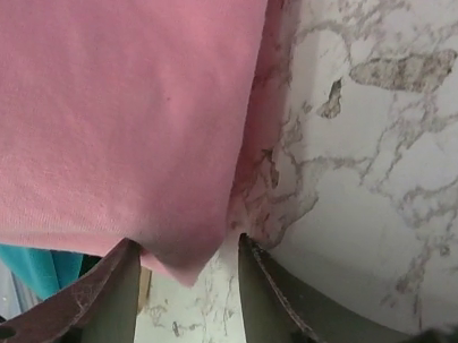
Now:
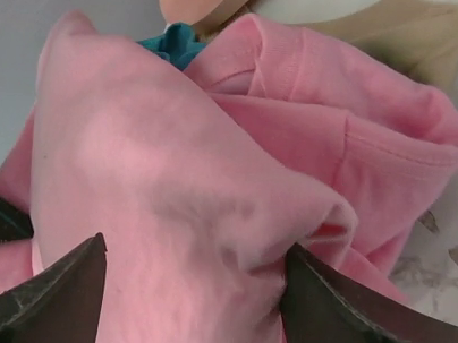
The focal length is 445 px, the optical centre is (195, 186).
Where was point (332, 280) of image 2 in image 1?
on the gripper
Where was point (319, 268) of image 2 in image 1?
on the gripper
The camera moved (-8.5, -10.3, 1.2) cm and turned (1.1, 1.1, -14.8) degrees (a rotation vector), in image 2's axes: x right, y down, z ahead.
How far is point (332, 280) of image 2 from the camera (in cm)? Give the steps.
In image 1: it moves with the camera, so can't triangulate
Depth ≈ 10.3 cm
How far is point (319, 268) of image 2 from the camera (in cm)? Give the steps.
In image 1: it moves with the camera, so can't triangulate
Depth ≈ 11.1 cm
